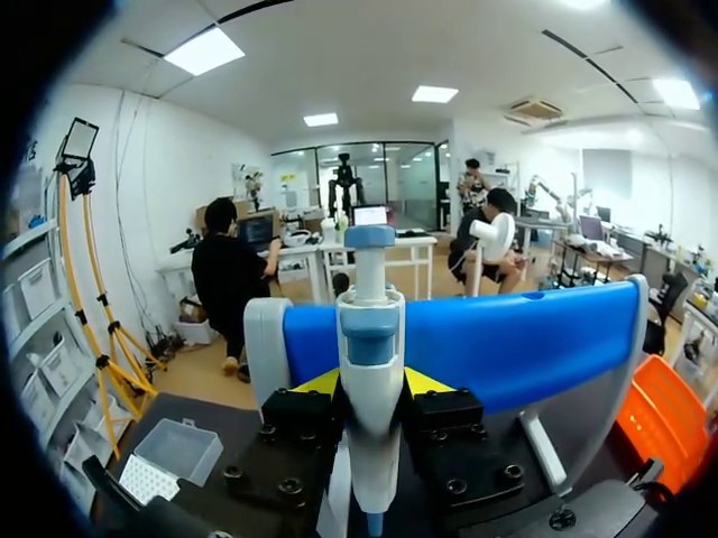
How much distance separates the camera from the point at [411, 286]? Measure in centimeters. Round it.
About 280 cm
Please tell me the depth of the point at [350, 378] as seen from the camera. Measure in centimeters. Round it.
About 9 cm
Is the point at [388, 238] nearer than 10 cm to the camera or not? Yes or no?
Yes
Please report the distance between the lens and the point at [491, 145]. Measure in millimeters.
About 3701 mm
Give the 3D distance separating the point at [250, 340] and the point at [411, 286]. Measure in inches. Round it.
About 108 in
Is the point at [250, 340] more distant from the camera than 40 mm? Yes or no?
Yes
